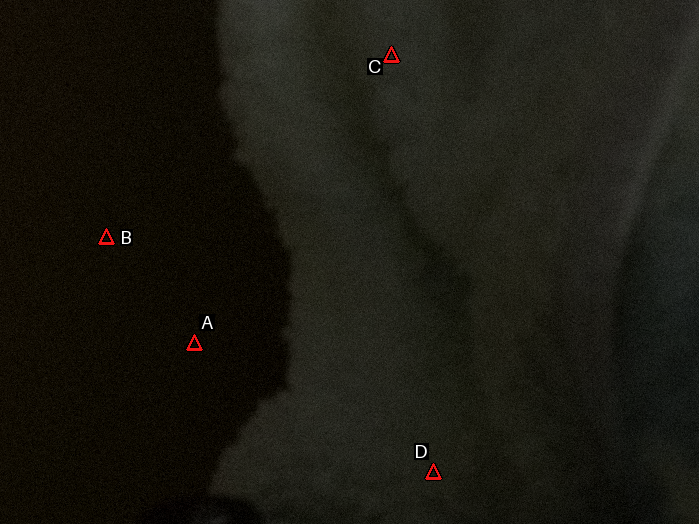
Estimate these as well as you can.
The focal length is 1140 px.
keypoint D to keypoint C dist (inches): 2
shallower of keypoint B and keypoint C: keypoint C
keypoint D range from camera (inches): 5
